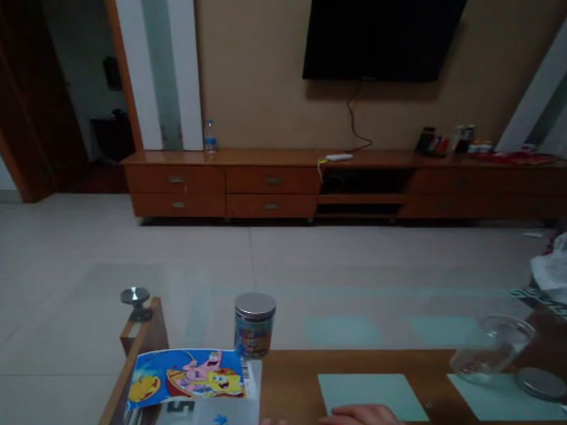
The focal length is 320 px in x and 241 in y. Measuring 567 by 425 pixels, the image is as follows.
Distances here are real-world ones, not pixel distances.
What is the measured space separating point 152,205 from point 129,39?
38.49 inches

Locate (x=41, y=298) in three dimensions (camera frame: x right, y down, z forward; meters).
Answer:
(-1.156, 0.529, 1.355)

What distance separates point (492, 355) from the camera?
0.425 metres

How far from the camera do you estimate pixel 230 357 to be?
413 millimetres

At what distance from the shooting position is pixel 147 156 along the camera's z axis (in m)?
1.880

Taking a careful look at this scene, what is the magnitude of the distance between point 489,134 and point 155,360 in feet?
7.710

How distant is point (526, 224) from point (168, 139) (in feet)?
7.218

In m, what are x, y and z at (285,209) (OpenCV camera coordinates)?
(0.000, -0.016, 1.768)

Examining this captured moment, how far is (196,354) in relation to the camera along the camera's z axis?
1.336 feet

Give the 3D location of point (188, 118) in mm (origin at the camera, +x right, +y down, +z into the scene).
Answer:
(-508, -636, 1795)

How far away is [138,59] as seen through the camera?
65.73 inches

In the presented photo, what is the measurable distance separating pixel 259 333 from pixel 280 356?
1.817 ft

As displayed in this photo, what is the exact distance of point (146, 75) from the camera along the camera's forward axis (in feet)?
5.515

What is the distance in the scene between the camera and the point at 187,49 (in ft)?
5.461

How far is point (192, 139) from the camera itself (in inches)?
72.97

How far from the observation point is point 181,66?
1699 millimetres

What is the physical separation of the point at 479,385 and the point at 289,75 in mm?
1878
